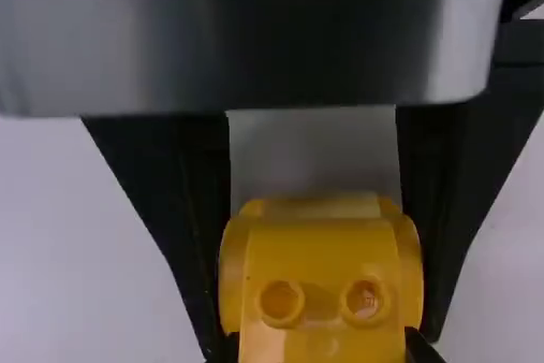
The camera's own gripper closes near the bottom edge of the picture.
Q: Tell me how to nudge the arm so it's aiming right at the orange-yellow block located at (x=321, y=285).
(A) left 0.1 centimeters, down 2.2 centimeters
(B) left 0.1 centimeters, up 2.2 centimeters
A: (B)
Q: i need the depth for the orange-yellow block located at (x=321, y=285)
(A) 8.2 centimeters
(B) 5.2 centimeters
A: (A)
